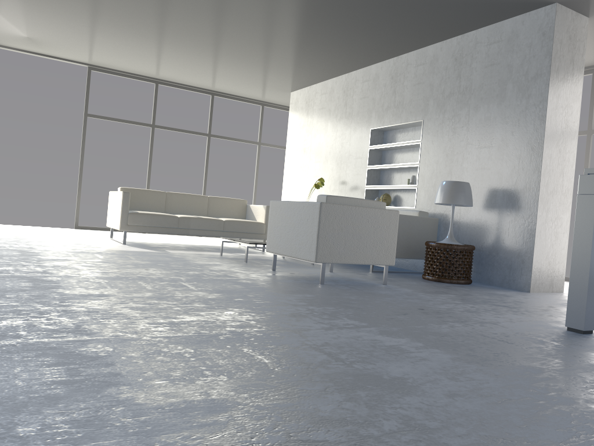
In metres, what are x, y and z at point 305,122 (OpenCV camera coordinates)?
(0.14, -1.55, 7.93)

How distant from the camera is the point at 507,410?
1.38 meters

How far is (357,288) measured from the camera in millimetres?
3690

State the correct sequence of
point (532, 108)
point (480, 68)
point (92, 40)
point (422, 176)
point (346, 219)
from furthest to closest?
point (92, 40) > point (422, 176) > point (480, 68) > point (532, 108) > point (346, 219)

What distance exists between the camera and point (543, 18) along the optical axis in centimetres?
452

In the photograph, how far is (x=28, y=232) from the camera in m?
6.39

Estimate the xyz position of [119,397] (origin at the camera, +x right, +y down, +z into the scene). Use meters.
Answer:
(-0.42, 0.42, 1.23)

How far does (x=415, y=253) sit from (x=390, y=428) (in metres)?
4.16

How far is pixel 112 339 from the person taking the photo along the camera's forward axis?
1.74 m

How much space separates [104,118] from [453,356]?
7311mm

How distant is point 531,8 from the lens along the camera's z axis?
180 inches

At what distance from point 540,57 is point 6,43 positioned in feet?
22.1

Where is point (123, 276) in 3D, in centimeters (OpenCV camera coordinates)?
(-110, 34, 327)

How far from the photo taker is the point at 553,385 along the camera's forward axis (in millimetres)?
1657

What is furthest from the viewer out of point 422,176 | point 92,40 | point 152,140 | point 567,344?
point 152,140

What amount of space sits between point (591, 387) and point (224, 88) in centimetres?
772

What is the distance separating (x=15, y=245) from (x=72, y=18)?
284 cm

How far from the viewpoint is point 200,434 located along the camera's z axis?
107 centimetres

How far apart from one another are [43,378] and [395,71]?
223 inches

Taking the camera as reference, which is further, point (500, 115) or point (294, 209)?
point (500, 115)

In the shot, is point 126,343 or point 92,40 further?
point 92,40

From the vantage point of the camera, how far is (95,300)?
239cm

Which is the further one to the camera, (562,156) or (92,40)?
(92,40)
